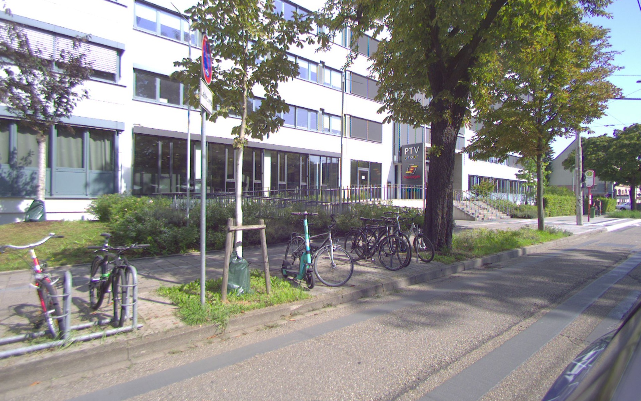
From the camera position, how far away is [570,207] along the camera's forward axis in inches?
1231

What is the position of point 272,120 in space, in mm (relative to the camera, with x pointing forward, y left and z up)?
(5590, 743, 1232)

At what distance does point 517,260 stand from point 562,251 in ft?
8.58

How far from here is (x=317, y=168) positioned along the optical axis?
22173mm

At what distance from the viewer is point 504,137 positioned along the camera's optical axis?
1368cm

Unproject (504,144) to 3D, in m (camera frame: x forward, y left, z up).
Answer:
(14.23, -8.10, 2.17)

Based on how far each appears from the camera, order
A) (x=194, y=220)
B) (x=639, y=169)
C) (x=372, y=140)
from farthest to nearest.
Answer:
(x=639, y=169)
(x=372, y=140)
(x=194, y=220)

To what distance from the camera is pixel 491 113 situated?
49.2 ft

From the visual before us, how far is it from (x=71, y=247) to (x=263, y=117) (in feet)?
18.3

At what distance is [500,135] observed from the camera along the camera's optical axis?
559 inches

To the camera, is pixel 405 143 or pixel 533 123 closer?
pixel 533 123

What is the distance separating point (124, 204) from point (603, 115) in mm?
19126

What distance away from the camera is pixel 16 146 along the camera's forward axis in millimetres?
11240

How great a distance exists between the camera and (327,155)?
73.4 ft

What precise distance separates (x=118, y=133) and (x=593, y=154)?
43.6 metres

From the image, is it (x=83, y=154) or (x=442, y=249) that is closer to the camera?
(x=442, y=249)

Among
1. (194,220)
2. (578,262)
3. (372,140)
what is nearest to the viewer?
(578,262)

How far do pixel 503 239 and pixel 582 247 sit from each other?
325cm

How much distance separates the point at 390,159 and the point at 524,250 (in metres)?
17.1

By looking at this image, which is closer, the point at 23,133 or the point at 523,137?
the point at 23,133

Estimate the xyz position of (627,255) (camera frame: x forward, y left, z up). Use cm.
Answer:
(924, -868, -158)

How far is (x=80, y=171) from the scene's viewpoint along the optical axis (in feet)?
40.6

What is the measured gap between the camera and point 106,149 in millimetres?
13030
